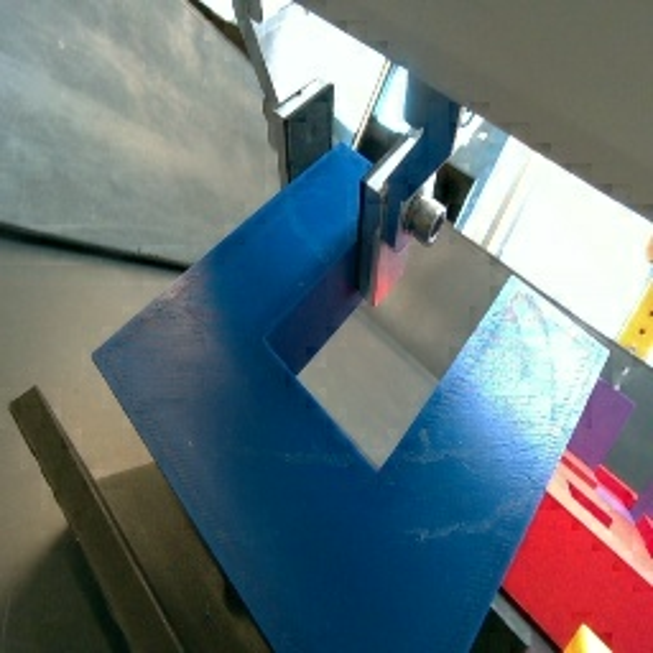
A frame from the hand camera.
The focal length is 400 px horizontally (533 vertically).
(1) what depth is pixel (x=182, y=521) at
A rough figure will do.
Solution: 5 inches
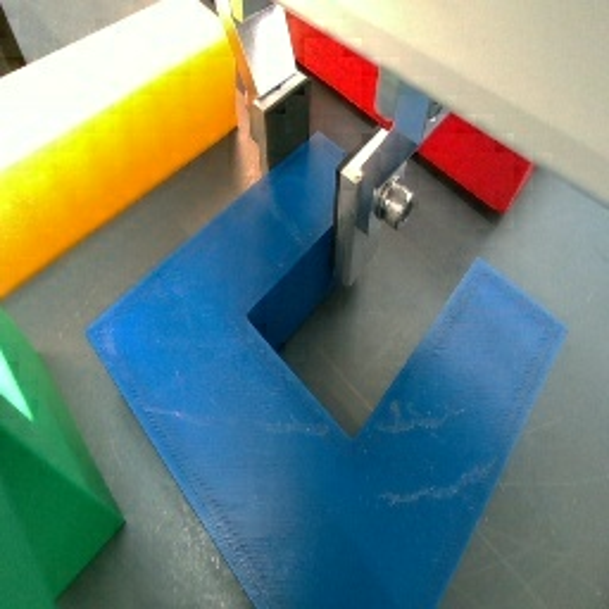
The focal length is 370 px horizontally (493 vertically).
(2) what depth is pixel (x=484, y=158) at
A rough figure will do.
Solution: 6 inches
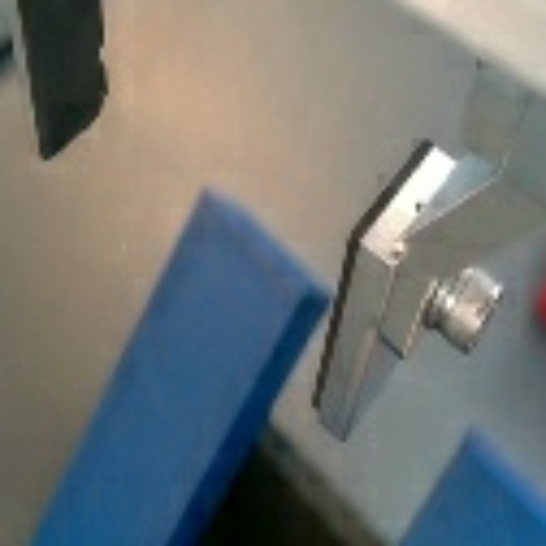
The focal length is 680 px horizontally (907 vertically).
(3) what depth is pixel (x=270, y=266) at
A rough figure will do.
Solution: 6 inches
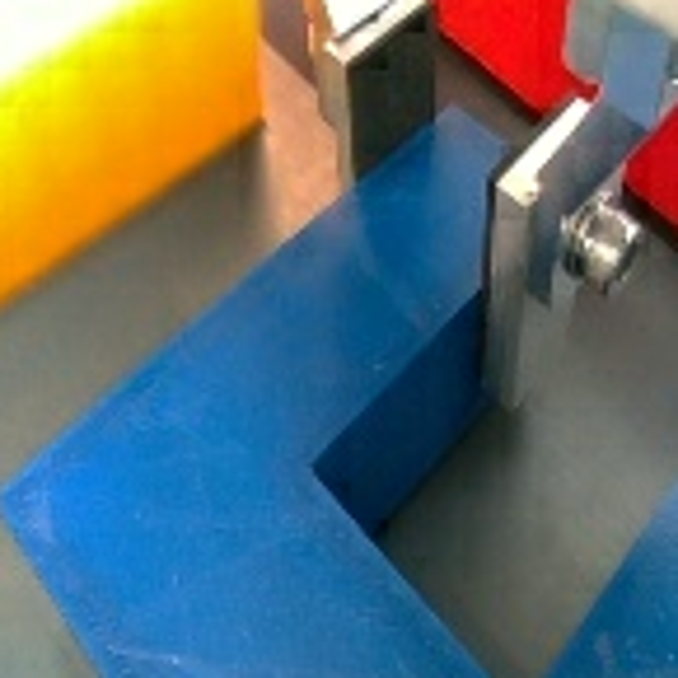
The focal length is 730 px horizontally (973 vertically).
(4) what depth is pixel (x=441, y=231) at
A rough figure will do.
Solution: 6 inches
